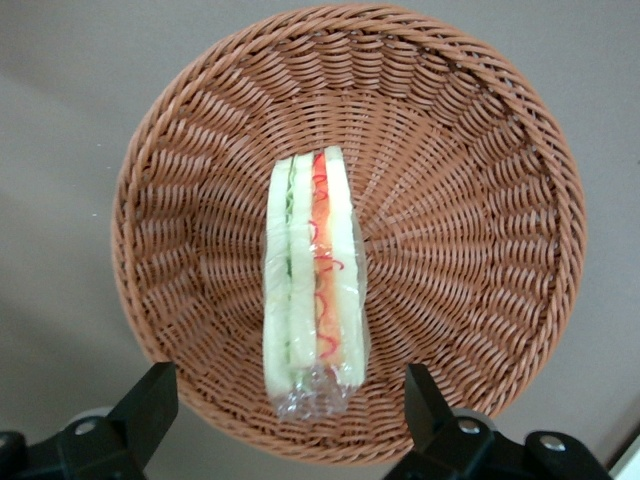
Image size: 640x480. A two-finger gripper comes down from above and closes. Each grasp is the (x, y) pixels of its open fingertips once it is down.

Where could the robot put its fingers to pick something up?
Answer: [[242, 310], [388, 298]]

